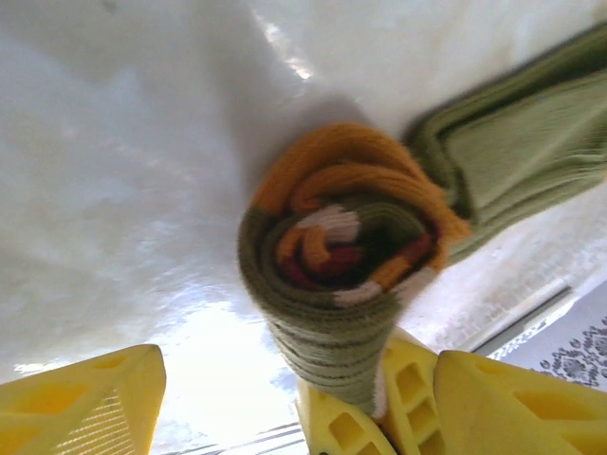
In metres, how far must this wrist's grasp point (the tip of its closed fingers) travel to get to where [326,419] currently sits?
0.052

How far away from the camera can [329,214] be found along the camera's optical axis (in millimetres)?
87

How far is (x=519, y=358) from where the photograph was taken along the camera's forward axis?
25.51 inches

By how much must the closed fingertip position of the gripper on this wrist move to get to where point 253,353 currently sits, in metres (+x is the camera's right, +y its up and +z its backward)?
(-0.020, -0.020, -0.071)

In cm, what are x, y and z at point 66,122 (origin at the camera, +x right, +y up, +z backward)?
(-4.0, 1.9, -6.5)

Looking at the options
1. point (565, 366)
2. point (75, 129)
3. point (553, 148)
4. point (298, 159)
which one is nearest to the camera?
point (75, 129)

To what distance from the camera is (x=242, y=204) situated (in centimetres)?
9.8

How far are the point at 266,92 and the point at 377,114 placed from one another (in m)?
0.034

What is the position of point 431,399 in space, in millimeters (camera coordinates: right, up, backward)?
(48, -61, -133)

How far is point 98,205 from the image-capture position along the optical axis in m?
0.079

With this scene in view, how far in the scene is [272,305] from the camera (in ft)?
0.269

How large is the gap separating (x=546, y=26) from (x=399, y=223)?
0.074 m

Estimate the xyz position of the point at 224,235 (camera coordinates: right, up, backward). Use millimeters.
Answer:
(-20, -1, -103)

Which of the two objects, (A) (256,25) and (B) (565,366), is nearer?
(A) (256,25)

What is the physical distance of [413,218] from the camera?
0.088 meters

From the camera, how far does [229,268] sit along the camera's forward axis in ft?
0.376

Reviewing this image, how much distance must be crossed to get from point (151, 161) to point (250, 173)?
2.4 centimetres

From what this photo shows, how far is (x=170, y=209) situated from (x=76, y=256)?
0.93 inches

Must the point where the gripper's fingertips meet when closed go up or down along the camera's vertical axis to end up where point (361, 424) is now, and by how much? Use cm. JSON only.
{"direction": "down", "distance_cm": 3.4}

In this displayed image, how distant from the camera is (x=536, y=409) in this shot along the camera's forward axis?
0.237 ft

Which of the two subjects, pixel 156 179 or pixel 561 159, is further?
pixel 561 159

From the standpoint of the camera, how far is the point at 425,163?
0.363ft

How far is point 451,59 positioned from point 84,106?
8.7 centimetres

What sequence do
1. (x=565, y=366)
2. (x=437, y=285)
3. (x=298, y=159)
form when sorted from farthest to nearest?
(x=565, y=366) → (x=437, y=285) → (x=298, y=159)

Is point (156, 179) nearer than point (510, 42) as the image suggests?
Yes

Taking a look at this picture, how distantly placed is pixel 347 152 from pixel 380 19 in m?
0.029

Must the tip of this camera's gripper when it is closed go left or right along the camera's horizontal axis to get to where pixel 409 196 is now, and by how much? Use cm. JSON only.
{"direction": "right", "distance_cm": 2.6}
